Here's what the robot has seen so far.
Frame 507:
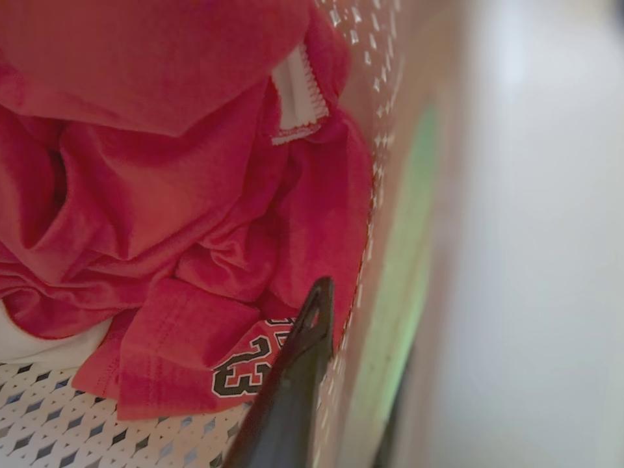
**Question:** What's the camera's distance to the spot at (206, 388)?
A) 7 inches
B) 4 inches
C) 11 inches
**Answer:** A) 7 inches

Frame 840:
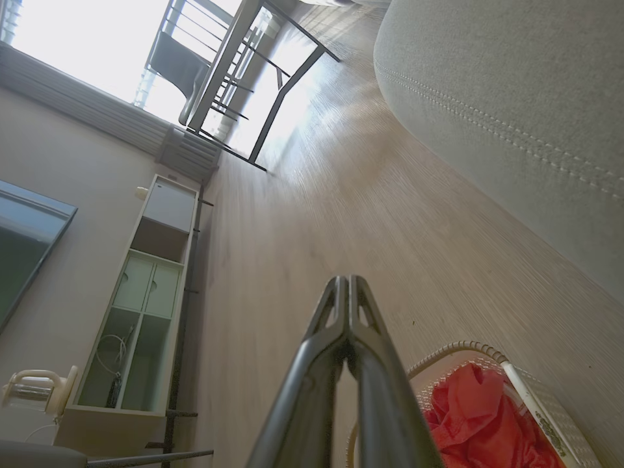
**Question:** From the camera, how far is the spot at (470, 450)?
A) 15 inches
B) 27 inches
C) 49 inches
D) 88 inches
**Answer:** A) 15 inches

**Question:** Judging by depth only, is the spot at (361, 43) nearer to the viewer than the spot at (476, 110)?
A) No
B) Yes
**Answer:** A) No

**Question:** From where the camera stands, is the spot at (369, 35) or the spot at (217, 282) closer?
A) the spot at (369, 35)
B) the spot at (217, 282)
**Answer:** A) the spot at (369, 35)

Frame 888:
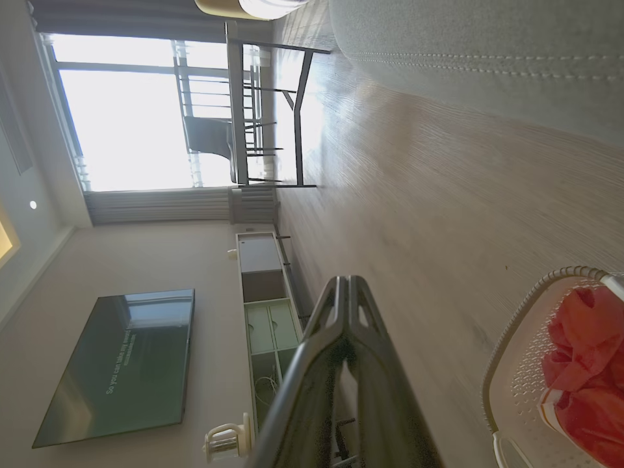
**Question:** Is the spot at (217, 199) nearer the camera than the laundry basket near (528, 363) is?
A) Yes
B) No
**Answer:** B) No

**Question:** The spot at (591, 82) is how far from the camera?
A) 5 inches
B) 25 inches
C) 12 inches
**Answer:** A) 5 inches

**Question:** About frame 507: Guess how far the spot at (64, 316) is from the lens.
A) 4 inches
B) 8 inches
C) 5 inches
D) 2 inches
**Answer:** B) 8 inches

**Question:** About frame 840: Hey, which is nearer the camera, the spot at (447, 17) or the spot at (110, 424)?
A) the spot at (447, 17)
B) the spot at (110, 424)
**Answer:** A) the spot at (447, 17)

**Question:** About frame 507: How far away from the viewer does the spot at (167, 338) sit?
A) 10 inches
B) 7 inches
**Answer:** B) 7 inches

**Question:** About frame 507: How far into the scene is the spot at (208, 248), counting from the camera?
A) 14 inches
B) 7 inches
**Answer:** B) 7 inches

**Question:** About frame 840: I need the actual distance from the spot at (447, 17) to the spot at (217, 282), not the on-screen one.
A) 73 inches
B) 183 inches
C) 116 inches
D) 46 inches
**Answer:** A) 73 inches

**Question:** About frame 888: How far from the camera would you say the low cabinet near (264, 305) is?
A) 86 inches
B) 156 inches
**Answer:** A) 86 inches

